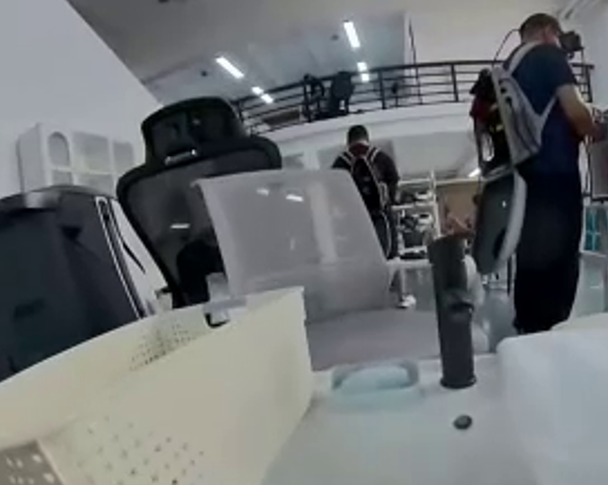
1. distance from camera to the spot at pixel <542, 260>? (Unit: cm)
120.1 cm
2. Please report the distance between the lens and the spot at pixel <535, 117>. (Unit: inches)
45.4 in
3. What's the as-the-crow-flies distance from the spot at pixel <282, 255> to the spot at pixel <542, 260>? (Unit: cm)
105.7 cm
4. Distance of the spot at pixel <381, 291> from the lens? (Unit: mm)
1020 mm
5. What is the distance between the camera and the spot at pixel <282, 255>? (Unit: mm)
944 mm
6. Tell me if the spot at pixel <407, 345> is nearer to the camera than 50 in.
yes
